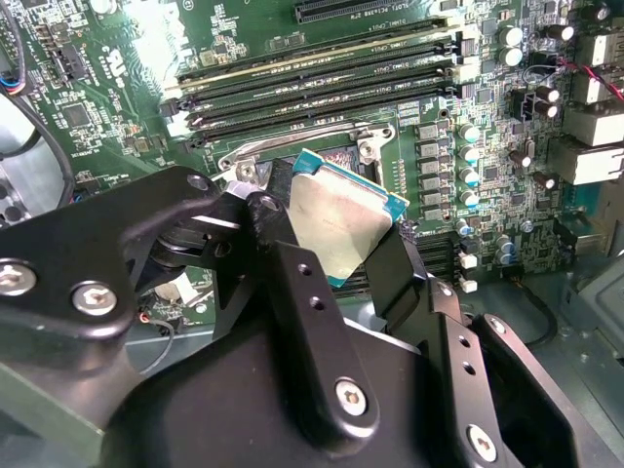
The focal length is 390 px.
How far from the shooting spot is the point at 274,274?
8.9cm

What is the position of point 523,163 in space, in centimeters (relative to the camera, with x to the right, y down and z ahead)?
(11.9, -3.8, 21.5)

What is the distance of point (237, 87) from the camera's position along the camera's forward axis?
20.2 centimetres

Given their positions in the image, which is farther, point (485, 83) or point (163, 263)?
point (485, 83)

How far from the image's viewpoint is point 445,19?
18.5 centimetres

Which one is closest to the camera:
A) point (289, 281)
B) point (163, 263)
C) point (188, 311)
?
point (289, 281)

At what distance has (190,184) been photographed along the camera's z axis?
0.336 ft

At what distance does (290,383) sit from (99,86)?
0.672 ft

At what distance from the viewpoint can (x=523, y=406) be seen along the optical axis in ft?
0.299

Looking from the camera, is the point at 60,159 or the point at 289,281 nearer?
the point at 289,281

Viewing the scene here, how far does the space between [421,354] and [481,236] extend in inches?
7.04

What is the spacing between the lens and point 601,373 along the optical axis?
19.4 cm

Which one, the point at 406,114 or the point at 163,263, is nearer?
the point at 163,263

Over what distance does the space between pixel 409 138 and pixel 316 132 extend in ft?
0.174

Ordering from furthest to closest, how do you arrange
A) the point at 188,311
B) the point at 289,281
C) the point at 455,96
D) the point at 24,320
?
the point at 188,311, the point at 455,96, the point at 289,281, the point at 24,320

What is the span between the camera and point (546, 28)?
189mm

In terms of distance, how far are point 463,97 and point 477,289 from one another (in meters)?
0.140

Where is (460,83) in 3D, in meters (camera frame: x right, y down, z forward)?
(0.073, -0.073, 0.188)

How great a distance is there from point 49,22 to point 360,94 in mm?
161

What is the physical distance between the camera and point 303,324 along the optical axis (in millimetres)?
74

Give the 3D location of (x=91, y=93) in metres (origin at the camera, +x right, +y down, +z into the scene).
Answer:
(-0.119, -0.075, 0.207)

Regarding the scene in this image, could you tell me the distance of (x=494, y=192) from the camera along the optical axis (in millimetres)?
234

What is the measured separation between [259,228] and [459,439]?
0.218 feet
